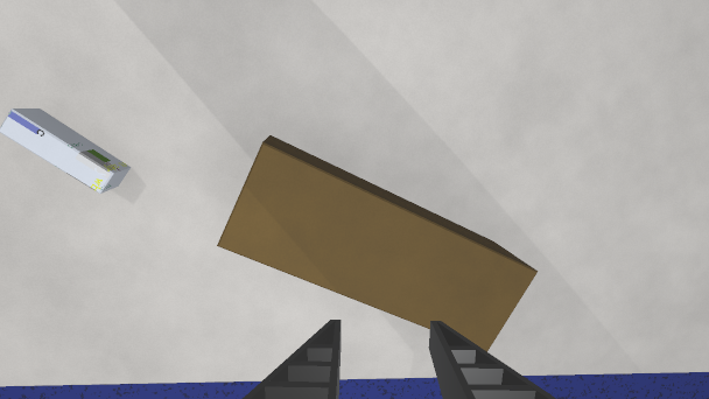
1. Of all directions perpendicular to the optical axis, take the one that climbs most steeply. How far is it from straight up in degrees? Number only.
74
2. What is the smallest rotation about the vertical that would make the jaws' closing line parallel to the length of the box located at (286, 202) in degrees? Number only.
26
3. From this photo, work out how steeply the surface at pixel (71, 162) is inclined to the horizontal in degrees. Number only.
0
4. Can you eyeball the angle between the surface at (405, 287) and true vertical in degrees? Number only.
90
